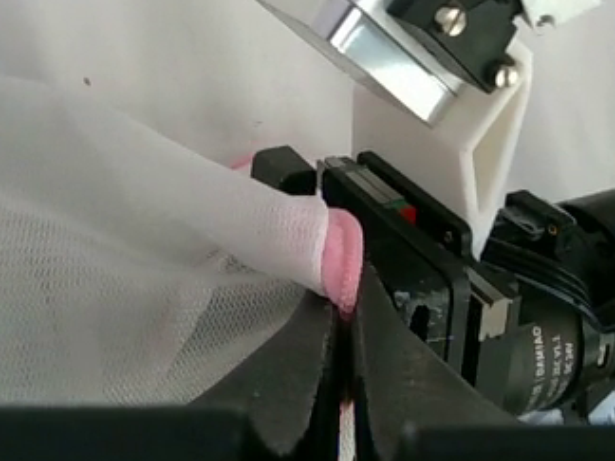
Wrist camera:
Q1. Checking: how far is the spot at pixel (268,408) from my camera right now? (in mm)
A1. Around 82 mm.

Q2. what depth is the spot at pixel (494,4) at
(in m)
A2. Around 0.141 m.

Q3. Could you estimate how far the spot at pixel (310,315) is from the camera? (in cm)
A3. Around 11.6 cm.

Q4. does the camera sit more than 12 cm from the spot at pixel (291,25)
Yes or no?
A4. Yes.

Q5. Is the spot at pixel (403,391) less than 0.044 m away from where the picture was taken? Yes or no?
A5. No.

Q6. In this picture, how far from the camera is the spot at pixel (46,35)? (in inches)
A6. Around 11.5 in.

